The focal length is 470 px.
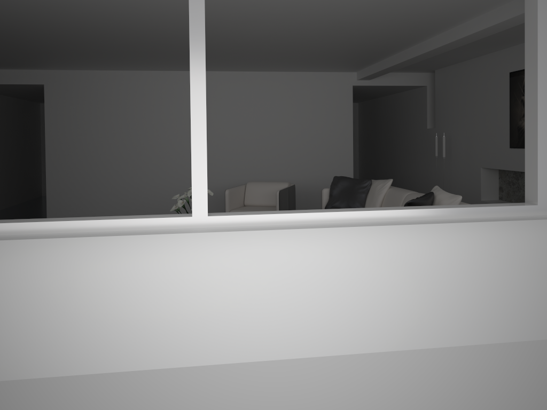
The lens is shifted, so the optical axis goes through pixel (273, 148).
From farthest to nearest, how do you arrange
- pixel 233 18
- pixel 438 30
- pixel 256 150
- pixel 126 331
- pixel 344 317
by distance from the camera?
pixel 256 150, pixel 438 30, pixel 233 18, pixel 344 317, pixel 126 331

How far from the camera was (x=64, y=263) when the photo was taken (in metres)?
2.65

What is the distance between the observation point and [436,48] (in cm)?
549

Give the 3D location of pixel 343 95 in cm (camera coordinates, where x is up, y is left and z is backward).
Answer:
(95, -125, -837)

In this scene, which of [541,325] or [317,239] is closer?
[317,239]

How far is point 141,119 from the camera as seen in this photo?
7900 mm

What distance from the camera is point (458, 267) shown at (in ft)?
9.73

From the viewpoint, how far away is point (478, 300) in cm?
299

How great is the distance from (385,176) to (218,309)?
841 centimetres

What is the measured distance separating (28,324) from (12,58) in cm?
510

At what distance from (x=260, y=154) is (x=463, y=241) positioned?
17.8 ft

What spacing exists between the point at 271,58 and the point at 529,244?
4.59 metres

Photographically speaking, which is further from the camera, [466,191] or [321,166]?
[321,166]

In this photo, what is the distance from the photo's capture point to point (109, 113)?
7.83m

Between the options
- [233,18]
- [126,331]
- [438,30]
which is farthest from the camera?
[438,30]

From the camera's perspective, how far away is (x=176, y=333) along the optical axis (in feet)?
8.98

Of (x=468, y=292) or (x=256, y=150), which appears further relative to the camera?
(x=256, y=150)

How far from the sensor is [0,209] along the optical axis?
921 centimetres

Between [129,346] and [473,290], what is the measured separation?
6.97 ft

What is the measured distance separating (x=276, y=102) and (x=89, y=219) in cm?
603

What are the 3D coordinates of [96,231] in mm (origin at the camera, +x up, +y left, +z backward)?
(-416, 890, -2363)

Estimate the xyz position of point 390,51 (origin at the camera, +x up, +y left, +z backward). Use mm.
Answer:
(1323, -1597, -6407)

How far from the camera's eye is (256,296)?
2798mm
